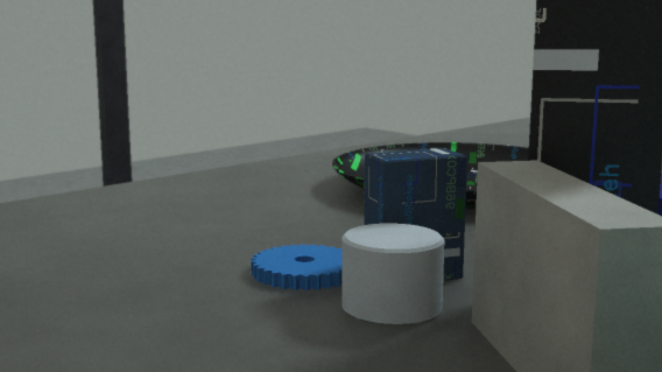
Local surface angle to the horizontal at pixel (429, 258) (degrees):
90 deg
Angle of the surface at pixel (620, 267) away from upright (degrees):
0 deg
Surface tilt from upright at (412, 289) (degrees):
0 deg
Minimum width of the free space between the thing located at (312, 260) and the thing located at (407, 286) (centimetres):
1.4 cm
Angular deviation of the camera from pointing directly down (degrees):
78 deg
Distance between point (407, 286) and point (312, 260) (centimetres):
8.4 cm
